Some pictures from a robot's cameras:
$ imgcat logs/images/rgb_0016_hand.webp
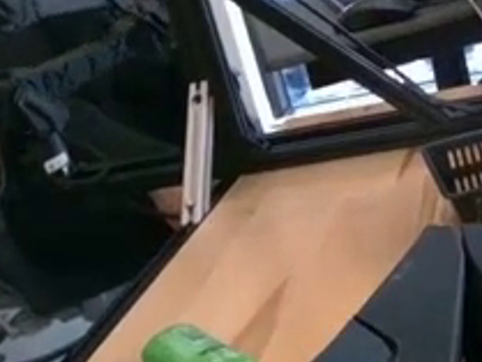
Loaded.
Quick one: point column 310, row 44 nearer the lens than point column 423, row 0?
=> yes
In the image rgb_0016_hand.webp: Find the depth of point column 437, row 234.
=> Its depth is about 0.10 m.
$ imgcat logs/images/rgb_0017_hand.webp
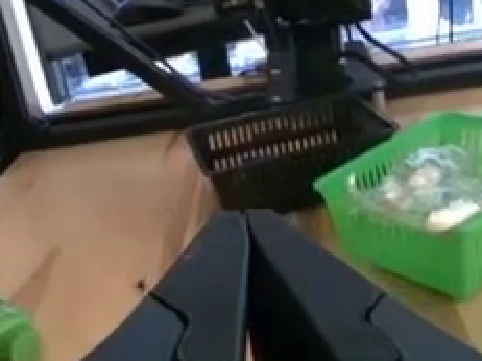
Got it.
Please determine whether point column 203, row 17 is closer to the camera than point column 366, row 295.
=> no
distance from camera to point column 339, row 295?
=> Point column 339, row 295 sits about 0.08 m away.
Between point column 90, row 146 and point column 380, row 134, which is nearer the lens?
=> Pretty sure it's point column 380, row 134.
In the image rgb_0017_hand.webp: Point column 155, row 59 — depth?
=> It's 0.79 m away.
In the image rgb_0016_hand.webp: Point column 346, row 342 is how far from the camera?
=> Point column 346, row 342 sits about 0.07 m away.
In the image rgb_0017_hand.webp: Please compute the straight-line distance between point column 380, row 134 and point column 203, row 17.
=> Close to 0.63 m.
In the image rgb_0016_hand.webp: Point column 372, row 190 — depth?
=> Roughly 0.69 m from the viewpoint.
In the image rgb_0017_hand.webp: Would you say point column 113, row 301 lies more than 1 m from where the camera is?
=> no
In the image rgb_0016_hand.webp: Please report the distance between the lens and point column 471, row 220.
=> Its depth is about 0.52 m.
